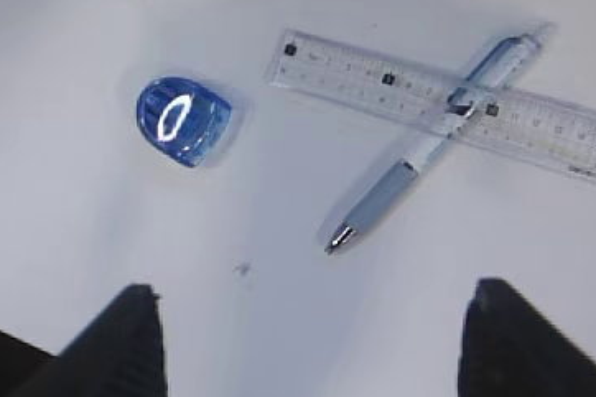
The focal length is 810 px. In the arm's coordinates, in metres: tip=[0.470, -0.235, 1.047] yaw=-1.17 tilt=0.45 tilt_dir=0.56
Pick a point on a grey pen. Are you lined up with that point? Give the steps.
Grey pen: pixel (511, 58)
Where the gripper would land: (340, 197)
Gap right in the image ≈ 0.080 m
Gap up in the image ≈ 0.064 m
Image right, in the arm's axes = (cos(yaw), sin(yaw)) = (cos(-1.17), sin(-1.17)) = (0.390, -0.921)
Image up, in the arm's axes = (-sin(yaw), cos(yaw)) = (0.921, 0.390)
Move = gap right × image right + gap up × image up = 0.080 × (0.390, -0.921) + 0.064 × (0.921, 0.390) = (0.090, -0.049) m
New position = tip + move = (0.470, -0.235) + (0.090, -0.049) = (0.560, -0.284) m
Length of the move = √(0.090² + (-0.049)²) = 0.102 m
Lined up (within 0.02 m)? 0.102 ≥ 0.02, so no
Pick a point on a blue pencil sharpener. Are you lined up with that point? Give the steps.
Blue pencil sharpener: pixel (181, 116)
Where the gripper would land: (340, 197)
Gap right in the image ≈ -0.072 m
Gap up in the image ≈ 0.038 m
Image right, in the arm's axes = (cos(yaw), sin(yaw)) = (cos(-1.17), sin(-1.17)) = (0.390, -0.921)
Image up, in the arm's axes = (-sin(yaw), cos(yaw)) = (0.921, 0.390)
Move = gap right × image right + gap up × image up = -0.072 × (0.390, -0.921) + 0.038 × (0.921, 0.390) = (0.007, 0.081) m
New position = tip + move = (0.470, -0.235) + (0.007, 0.081) = (0.477, -0.154) m
Length of the move = √(0.007² + 0.081²) = 0.081 m
Lined up (within 0.02 m)? 0.081 ≥ 0.02, so no
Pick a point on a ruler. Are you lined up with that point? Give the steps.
Ruler: pixel (554, 134)
Where the gripper would land: (340, 197)
Gap right in the image ≈ 0.098 m
Gap up in the image ≈ 0.028 m
Image right, in the arm's axes = (cos(yaw), sin(yaw)) = (cos(-1.17), sin(-1.17)) = (0.390, -0.921)
Image up, in the arm's axes = (-sin(yaw), cos(yaw)) = (0.921, 0.390)
Move = gap right × image right + gap up × image up = 0.098 × (0.390, -0.921) + 0.028 × (0.921, 0.390) = (0.064, -0.079) m
New position = tip + move = (0.470, -0.235) + (0.064, -0.079) = (0.534, -0.314) m
Length of the move = √(0.064² + (-0.079)²) = 0.102 m
Lined up (within 0.02 m)? 0.102 ≥ 0.02, so no
